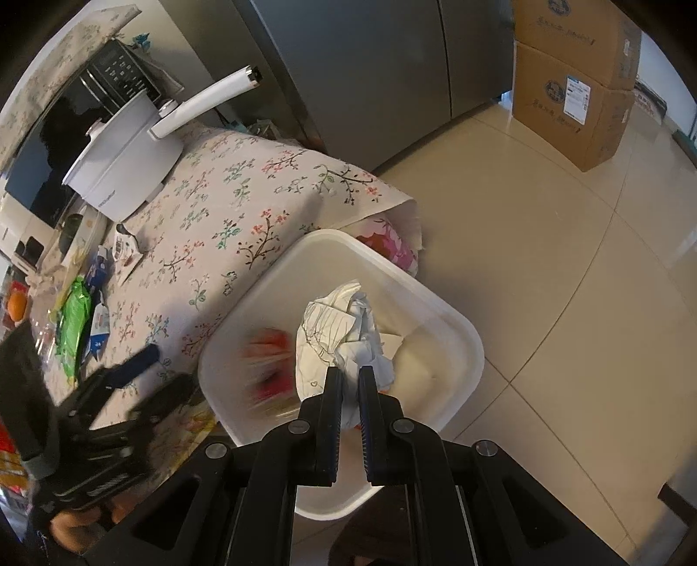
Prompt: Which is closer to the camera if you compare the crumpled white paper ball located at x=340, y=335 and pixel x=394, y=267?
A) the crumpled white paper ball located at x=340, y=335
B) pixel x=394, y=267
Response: A

